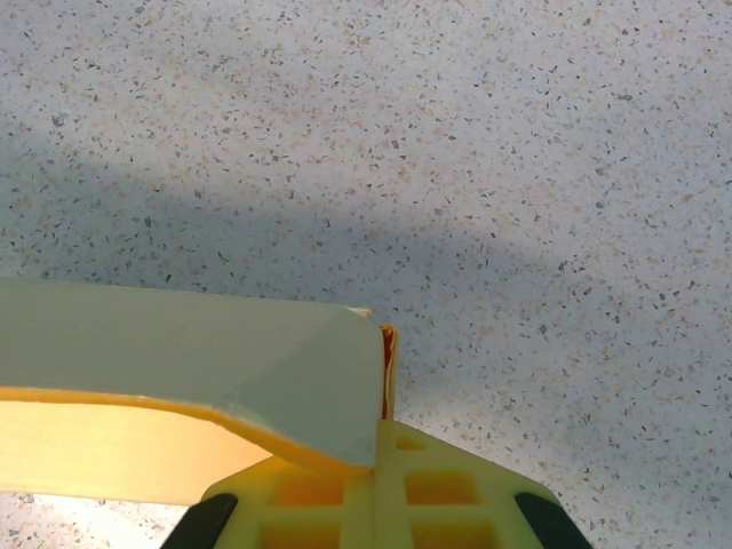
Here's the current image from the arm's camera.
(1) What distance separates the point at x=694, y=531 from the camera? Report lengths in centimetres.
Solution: 18.6
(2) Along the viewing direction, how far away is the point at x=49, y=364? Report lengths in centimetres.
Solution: 6.8
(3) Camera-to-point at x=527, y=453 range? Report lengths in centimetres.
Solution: 19.2
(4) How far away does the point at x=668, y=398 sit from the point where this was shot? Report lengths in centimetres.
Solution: 19.7
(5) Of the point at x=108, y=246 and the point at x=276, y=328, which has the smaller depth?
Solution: point at x=276, y=328
